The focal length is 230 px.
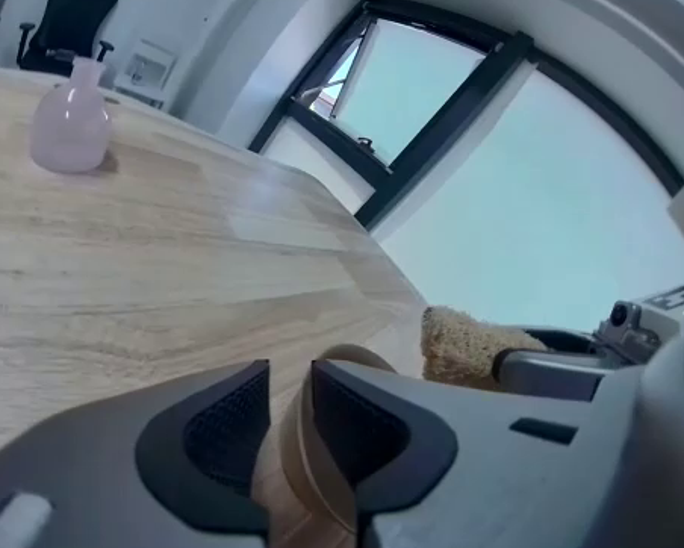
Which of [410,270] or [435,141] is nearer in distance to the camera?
[435,141]

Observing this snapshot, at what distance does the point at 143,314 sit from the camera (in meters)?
0.11

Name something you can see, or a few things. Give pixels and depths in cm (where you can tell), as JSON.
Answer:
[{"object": "scrubber", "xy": [468, 342], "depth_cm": 14.3}, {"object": "vase", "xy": [70, 129]}]

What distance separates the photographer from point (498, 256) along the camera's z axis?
80.6 centimetres

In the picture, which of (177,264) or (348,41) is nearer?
(177,264)

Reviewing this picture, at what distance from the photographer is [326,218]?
494mm

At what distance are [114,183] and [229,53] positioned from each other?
174.4 centimetres

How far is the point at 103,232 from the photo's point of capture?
0.354 ft

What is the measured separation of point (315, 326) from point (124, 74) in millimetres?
2176

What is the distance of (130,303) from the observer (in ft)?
0.34

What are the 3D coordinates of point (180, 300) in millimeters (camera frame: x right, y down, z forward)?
(-109, 21, 133)

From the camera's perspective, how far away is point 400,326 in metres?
0.38

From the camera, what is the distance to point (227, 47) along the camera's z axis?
102.5cm

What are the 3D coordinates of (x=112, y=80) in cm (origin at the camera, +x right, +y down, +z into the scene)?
(-164.2, -143.7, 79.4)

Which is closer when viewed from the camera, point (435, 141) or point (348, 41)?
point (435, 141)

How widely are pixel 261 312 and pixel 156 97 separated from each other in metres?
1.98

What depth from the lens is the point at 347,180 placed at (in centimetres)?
105.7

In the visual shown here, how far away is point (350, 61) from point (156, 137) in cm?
151.8
